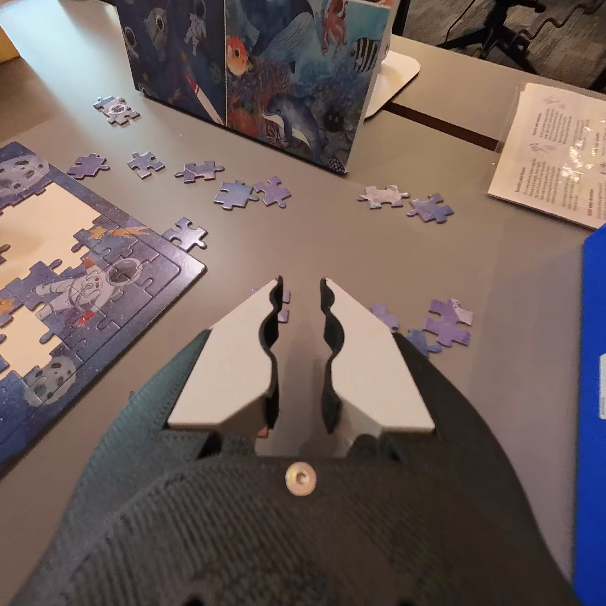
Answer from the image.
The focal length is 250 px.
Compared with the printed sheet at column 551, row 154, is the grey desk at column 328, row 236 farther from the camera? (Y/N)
N
